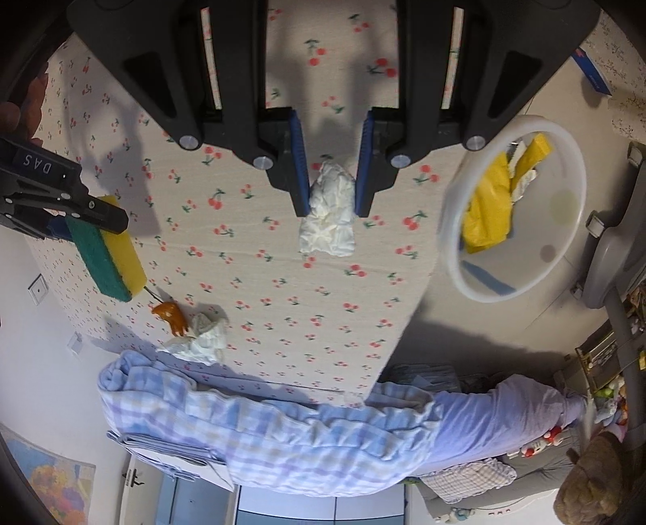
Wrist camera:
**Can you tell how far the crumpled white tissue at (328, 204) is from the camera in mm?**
114 millimetres

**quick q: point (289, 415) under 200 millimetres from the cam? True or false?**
false

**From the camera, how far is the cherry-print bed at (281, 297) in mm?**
239 millimetres

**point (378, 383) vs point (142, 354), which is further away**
point (378, 383)

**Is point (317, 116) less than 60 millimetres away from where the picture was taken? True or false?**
false

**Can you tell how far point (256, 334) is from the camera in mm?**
284 millimetres

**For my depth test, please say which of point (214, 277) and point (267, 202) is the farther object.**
point (214, 277)

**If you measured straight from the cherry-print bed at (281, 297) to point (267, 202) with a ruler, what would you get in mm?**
100 millimetres

